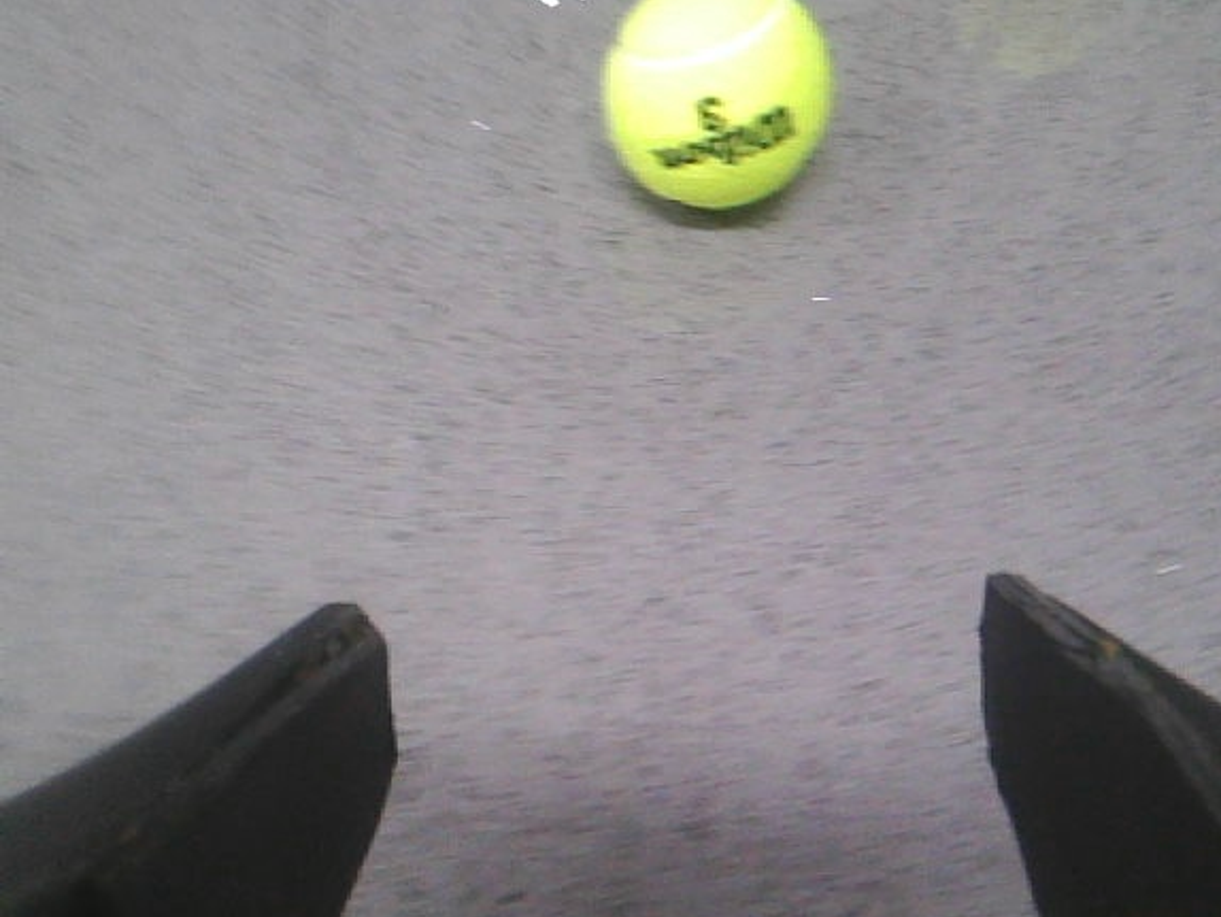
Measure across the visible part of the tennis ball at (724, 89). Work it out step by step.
True span: about 6.6 cm
Edge pixels: (603, 89), (832, 89)
Apparent span = 832 - 603 = 229 px
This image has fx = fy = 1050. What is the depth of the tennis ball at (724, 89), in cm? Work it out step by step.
Distance = focal length * true span / apparent span = 1050 * 6.6 / 229 = 30.3 cm
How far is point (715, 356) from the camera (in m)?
0.300
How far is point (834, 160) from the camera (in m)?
0.348
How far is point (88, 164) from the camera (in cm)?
32.6
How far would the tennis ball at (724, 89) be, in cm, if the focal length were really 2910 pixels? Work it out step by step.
Distance = focal length * true span / apparent span = 2910 * 6.6 / 229 = 83.9 cm
